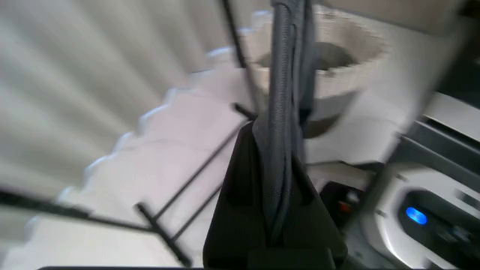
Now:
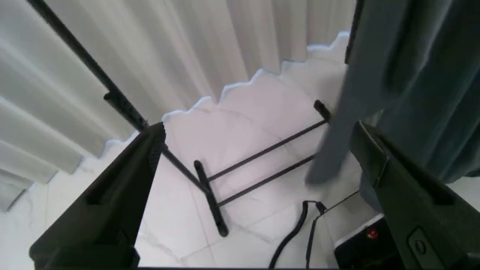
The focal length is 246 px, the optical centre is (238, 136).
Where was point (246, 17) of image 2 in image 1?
[134, 46]
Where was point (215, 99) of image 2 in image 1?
[136, 132]
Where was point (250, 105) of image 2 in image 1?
[173, 127]
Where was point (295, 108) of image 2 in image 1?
[216, 116]
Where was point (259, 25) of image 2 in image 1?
[152, 49]
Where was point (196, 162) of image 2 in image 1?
[138, 205]
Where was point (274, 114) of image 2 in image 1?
[199, 129]
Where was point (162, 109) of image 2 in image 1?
[82, 163]
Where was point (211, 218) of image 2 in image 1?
[171, 256]
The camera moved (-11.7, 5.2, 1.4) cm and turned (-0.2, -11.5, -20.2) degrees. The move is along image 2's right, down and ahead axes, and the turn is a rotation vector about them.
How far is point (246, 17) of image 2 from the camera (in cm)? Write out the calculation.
Same point in image 1: (134, 46)
Lens distortion: small
With the camera's turn undone = (134, 46) rotated by (0.2, 11.5, 20.2) degrees = (222, 29)
Parallax in x = 222 − 246 = -24 px
Pixels from centre = 222 − 238 = -16 px
Depth = (focal length × move right − pixels from centre × move ahead) / parallax = (246 × (-11.7) − (-16) × 1.4) / (-24) = (-2878.2 − (-22.4)) / (-24) = -2855.8 / (-24) = 119.0 cm
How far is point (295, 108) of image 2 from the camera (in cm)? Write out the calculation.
Same point in image 1: (216, 116)
Lens distortion: small
With the camera's turn undone = (216, 116) rotated by (0.2, 11.5, 20.2) degrees = (273, 117)
Parallax in x = 273 − 295 = -22 px
Pixels from centre = 273 − 238 = 35 px
Depth = (focal length × move right − pixels from centre × move ahead) / parallax = (246 × (-11.7) − 35 × 1.4) / (-22) = (-2878.2 − 49) / (-22) = -2927.2 / (-22) = 133.1 cm
